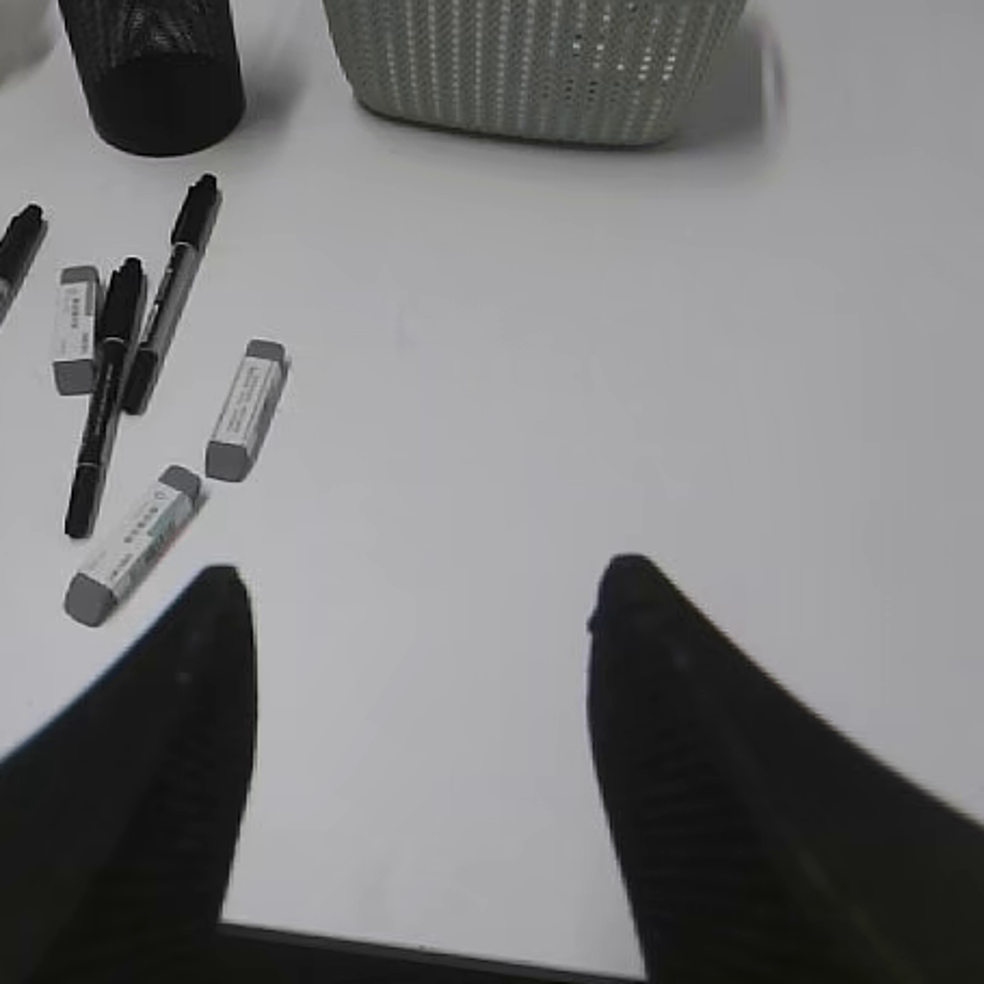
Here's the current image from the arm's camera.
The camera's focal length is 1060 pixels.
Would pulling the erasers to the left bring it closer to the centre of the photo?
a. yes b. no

b.

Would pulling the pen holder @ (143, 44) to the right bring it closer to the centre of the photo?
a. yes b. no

a.

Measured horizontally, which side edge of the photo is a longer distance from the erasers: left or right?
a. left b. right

b.

